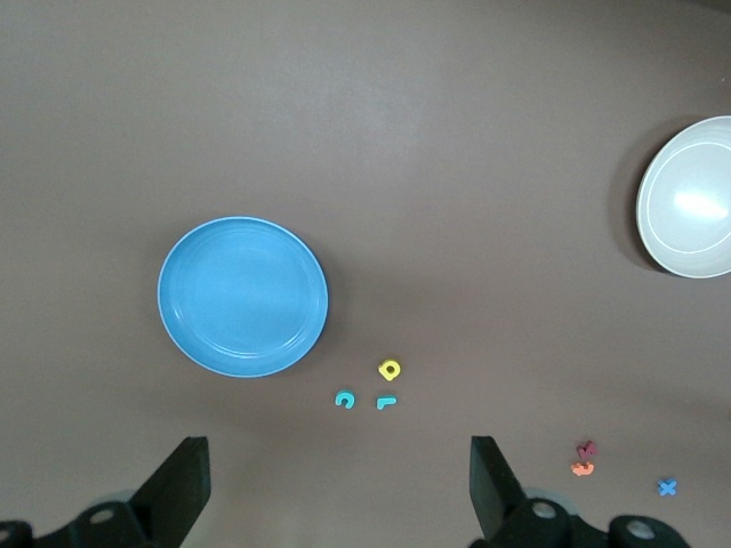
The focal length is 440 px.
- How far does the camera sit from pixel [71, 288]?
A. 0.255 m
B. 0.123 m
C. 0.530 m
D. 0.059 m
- C
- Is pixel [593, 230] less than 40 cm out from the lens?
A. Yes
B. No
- B
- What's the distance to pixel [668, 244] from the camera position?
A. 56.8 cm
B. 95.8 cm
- A
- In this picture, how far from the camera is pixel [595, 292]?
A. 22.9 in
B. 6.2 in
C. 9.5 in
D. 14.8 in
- A
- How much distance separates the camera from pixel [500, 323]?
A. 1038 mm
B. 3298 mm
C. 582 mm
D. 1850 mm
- C
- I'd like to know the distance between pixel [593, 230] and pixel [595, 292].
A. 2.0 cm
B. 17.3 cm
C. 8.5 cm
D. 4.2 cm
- C
